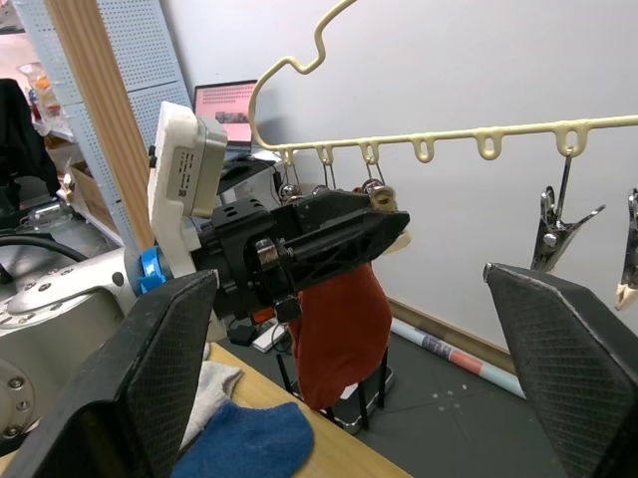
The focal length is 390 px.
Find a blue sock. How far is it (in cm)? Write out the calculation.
Pixel: (244, 442)
Endpoints: (197, 439), (312, 439)
Span in the image = 312 − 197 = 115 px
Real span ≈ 10.8 cm
Depth = focal length × real span / span in the image = 390 × 10.8 / 115 = 36.6 cm
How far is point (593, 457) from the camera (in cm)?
6.6
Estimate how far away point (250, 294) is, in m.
0.189
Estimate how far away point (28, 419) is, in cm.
17.2
